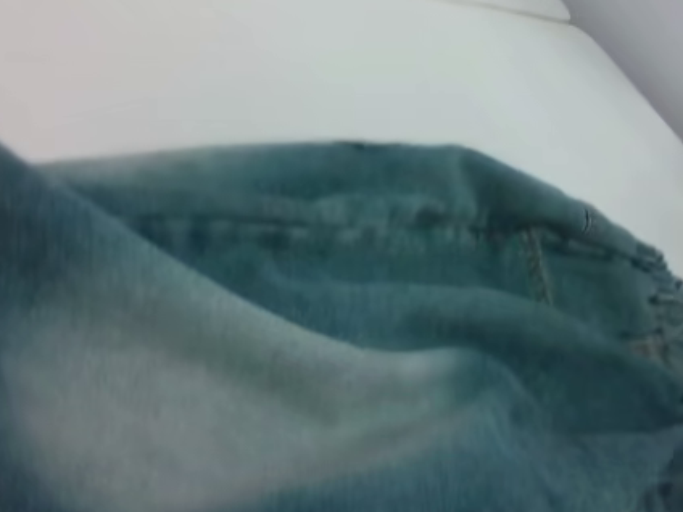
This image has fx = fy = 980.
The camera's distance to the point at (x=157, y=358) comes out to 29.5 cm.
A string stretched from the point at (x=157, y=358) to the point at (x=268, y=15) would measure 27.4 cm.
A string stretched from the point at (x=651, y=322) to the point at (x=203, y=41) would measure 26.2 cm.
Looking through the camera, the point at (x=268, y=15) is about 51.8 cm away.
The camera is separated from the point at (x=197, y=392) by 30.1 cm.
